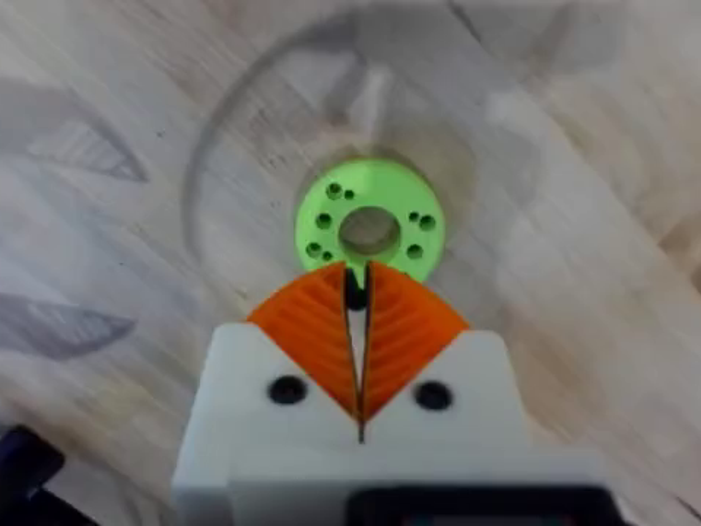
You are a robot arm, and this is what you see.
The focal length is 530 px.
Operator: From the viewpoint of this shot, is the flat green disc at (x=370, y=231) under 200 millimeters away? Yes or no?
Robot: no
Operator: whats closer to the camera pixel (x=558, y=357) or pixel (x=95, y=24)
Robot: pixel (x=95, y=24)
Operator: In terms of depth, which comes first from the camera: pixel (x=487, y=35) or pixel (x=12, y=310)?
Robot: pixel (x=487, y=35)
